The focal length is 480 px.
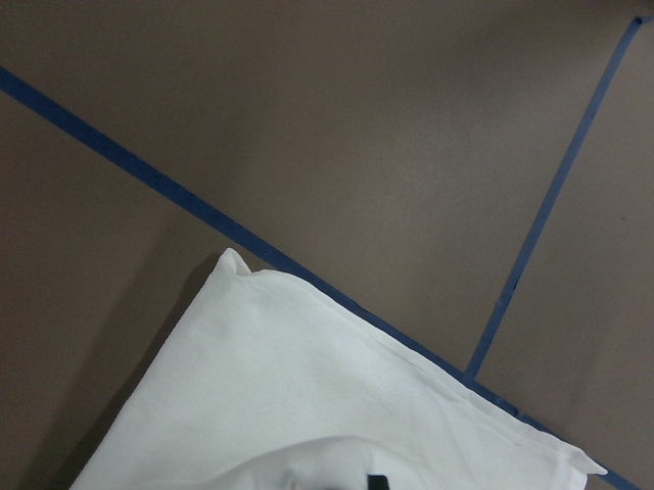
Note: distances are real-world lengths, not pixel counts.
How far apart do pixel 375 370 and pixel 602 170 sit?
25.0 cm

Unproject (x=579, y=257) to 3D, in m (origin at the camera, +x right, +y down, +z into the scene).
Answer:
(0.196, 0.008, 0.369)

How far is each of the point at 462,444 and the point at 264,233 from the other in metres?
0.195

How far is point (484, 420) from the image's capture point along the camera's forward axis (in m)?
0.327

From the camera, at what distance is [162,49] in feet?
0.864

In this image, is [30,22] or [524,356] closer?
[30,22]

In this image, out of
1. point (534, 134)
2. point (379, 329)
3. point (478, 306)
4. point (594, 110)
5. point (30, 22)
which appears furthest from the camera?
point (594, 110)

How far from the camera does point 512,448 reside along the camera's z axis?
1.096ft

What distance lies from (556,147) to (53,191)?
34.1 centimetres

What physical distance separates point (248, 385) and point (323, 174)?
0.133m

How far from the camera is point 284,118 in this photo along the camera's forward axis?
0.287 meters

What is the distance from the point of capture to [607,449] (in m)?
0.373

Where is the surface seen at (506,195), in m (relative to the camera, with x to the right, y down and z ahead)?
(0.130, -0.038, 0.345)

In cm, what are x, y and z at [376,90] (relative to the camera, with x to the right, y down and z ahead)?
(3.2, -10.3, 31.0)

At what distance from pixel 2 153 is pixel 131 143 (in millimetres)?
60

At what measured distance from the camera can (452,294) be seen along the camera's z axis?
1.069 feet

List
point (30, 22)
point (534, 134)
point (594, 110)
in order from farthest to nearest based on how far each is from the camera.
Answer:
point (594, 110) > point (534, 134) > point (30, 22)

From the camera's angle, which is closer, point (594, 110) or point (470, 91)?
point (470, 91)

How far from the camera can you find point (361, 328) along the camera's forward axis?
0.292 metres

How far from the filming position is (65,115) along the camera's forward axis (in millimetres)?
245

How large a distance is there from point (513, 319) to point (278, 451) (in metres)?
0.192

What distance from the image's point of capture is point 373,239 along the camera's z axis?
0.306m

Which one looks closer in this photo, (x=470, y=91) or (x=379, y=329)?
(x=379, y=329)
